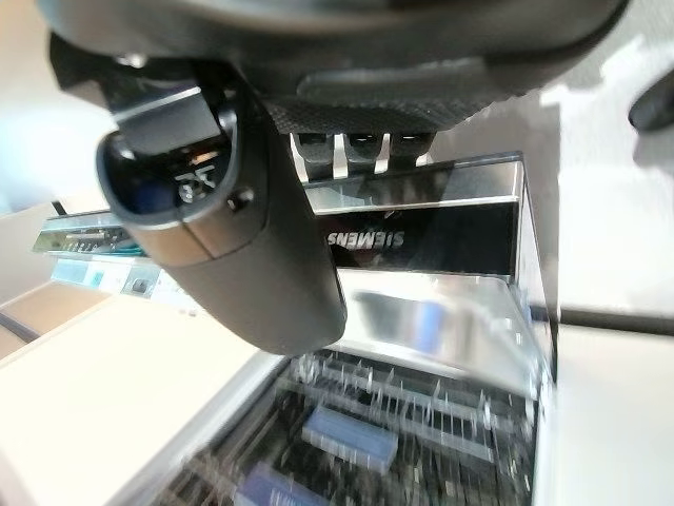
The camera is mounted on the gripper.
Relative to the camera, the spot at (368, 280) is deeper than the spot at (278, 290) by 4.7 centimetres.
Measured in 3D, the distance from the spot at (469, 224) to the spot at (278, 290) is 7.0 centimetres.
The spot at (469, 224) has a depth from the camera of 10.8 centimetres.
